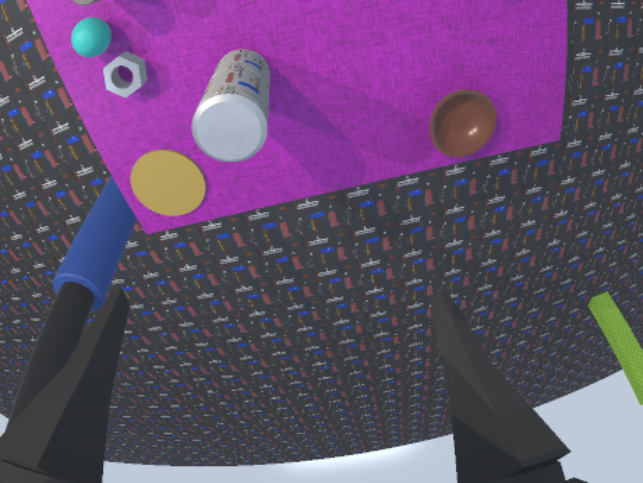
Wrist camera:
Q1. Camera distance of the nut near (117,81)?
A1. From the lens, the nut near (117,81) is about 32.5 cm away.

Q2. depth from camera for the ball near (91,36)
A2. In this image, the depth of the ball near (91,36) is roughly 26.7 cm.

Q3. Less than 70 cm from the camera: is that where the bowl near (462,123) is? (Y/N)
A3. Y

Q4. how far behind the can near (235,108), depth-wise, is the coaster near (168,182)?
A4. The coaster near (168,182) sits deeper in the scene than the can near (235,108), by 17.9 cm.

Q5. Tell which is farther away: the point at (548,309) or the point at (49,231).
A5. Between the point at (548,309) and the point at (49,231), the more distant from the lens is the point at (548,309).

